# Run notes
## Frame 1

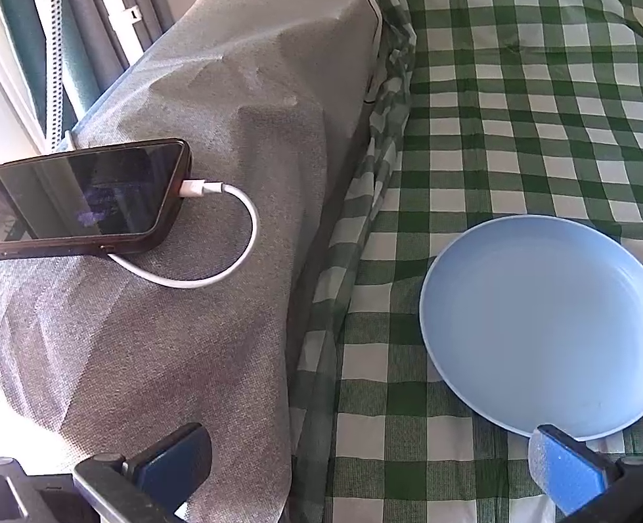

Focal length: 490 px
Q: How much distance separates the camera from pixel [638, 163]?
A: 43.0 centimetres
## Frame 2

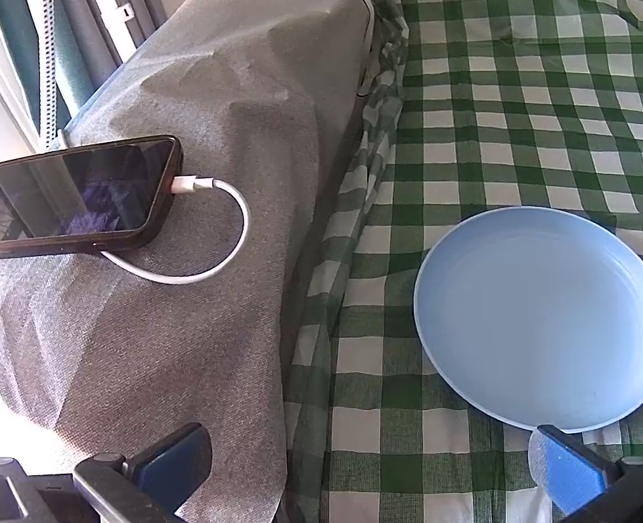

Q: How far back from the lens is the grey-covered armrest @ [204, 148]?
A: 29.3 centimetres
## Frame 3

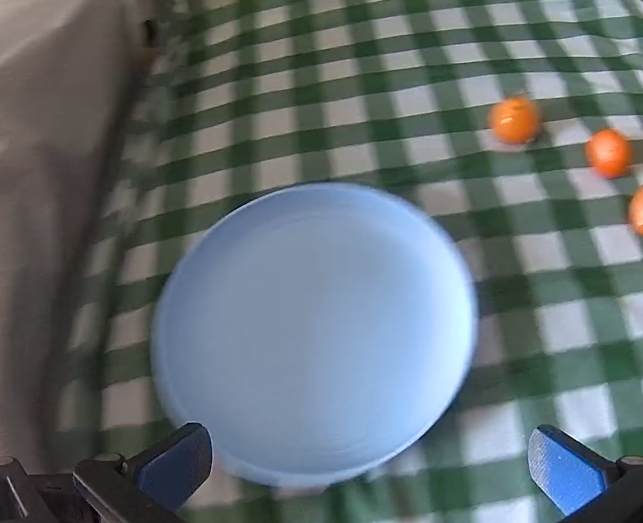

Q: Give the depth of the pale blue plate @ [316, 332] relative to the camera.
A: 29.8 centimetres
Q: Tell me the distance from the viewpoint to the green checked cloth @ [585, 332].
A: 26.8 centimetres
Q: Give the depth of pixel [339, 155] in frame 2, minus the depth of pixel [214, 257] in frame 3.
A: 9.9 centimetres
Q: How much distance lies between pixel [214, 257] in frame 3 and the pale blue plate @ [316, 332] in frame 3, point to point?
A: 8.7 centimetres
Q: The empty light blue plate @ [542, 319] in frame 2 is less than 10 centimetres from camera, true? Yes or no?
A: no
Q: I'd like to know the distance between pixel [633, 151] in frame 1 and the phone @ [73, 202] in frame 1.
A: 51.5 centimetres
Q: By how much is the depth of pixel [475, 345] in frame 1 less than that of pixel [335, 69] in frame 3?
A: 10.7 centimetres
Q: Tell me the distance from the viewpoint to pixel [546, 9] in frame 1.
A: 51.3 centimetres
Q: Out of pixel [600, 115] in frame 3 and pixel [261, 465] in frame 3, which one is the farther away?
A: pixel [600, 115] in frame 3
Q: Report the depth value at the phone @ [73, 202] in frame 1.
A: 24.7 centimetres
